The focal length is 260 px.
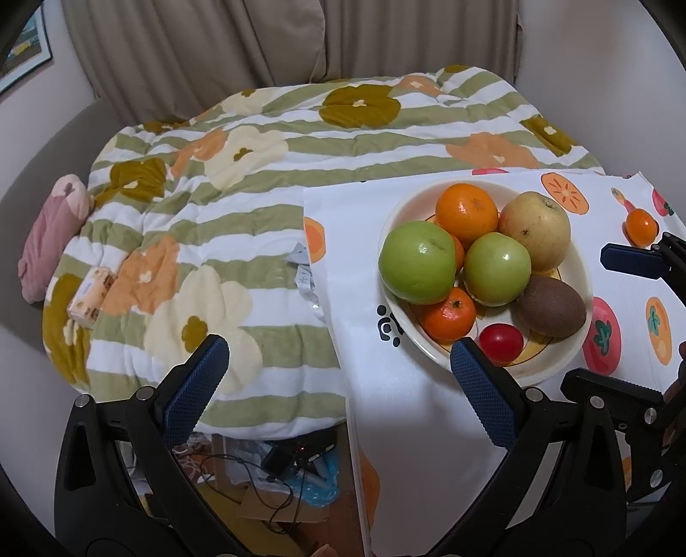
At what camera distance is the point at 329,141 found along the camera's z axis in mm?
661

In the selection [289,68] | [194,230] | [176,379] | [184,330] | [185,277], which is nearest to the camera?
[176,379]

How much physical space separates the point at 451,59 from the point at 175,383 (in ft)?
4.922

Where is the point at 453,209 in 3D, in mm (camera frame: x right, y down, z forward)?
(91, -43, 195)

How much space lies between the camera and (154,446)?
0.137 feet

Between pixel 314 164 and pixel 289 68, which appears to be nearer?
pixel 314 164

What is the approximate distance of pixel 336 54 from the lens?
0.861m

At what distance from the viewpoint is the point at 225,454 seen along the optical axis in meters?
0.494

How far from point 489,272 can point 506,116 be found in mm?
821

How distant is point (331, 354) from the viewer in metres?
0.438

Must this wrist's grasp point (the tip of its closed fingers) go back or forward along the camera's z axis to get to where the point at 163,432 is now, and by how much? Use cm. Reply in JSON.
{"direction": "back", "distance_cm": 7.8}

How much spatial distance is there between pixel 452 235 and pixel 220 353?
7.16 inches

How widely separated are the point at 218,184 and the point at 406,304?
640 millimetres

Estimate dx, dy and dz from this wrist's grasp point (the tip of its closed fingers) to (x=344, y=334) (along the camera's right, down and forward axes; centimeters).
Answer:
(0.3, 1.8, 6.2)

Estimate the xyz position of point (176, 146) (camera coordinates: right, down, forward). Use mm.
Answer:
(-614, -439, 779)

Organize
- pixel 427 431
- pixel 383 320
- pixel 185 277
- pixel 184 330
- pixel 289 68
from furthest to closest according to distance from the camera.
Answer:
pixel 289 68, pixel 185 277, pixel 184 330, pixel 383 320, pixel 427 431

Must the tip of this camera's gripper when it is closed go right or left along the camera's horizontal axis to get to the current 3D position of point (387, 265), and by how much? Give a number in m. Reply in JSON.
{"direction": "right", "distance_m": 0.028}

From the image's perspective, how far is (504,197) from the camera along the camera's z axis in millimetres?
225

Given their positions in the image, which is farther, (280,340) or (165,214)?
(165,214)

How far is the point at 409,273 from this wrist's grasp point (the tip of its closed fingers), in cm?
5.1

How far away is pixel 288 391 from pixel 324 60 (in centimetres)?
112.1

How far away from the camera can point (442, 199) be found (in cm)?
20.5

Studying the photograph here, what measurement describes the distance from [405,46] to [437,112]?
1.974 ft

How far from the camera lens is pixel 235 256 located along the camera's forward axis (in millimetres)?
509

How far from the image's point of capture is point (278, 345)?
429mm

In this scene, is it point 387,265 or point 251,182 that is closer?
point 387,265

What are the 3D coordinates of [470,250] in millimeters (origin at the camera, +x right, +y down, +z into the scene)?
(96, -9, 178)
